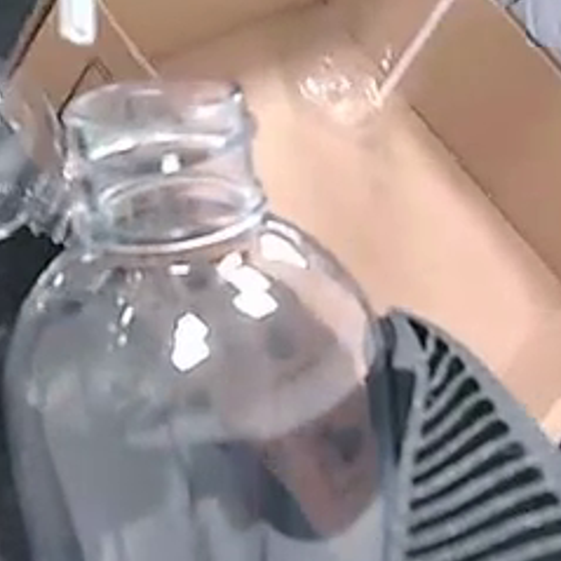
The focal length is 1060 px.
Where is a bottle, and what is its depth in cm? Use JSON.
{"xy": [198, 407], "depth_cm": 10.1}
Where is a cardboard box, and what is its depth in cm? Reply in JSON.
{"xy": [489, 210], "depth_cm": 37.1}
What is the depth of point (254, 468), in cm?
10.3
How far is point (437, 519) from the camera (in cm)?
9.4
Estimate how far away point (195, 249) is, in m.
0.105
